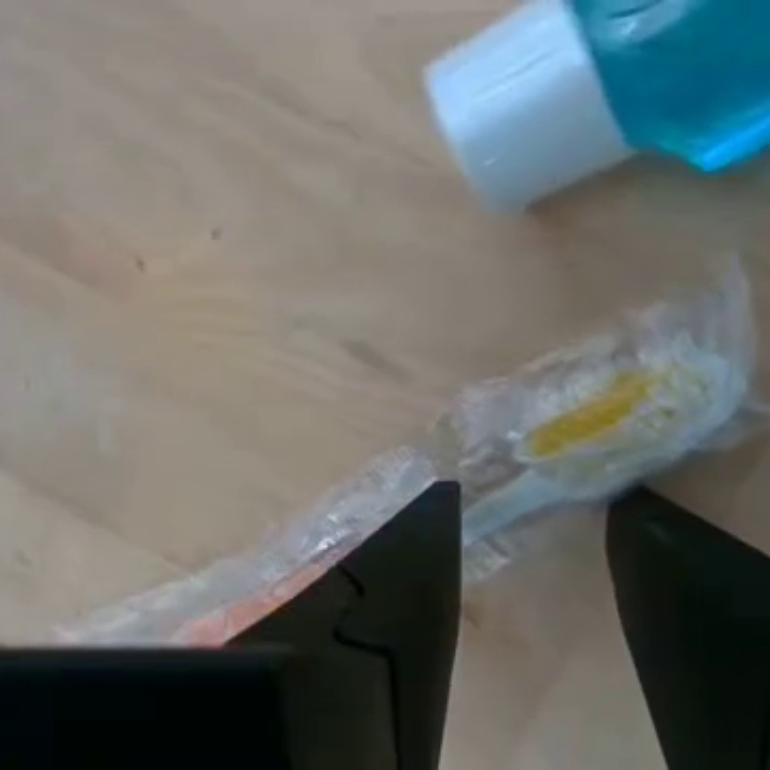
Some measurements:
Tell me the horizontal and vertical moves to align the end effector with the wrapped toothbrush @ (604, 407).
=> 0.9 cm right and 1.8 cm up
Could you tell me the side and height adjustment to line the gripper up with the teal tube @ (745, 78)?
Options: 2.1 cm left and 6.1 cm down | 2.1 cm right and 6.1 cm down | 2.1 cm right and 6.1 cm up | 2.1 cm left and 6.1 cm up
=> 2.1 cm right and 6.1 cm up
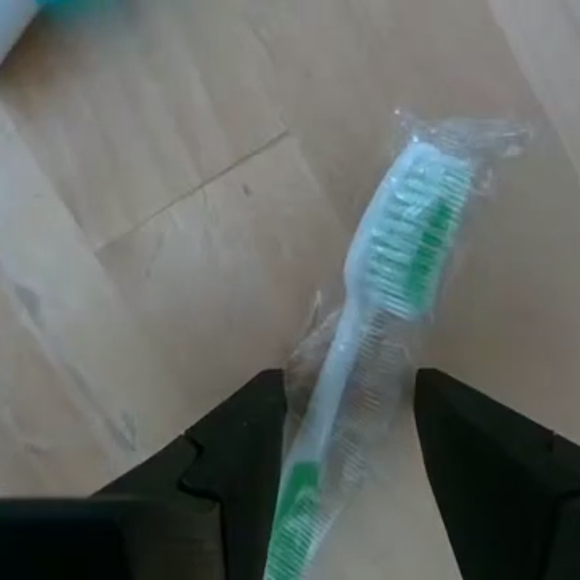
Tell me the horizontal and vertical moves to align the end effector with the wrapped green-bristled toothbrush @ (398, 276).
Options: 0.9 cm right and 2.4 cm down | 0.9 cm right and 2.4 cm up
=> 0.9 cm right and 2.4 cm up
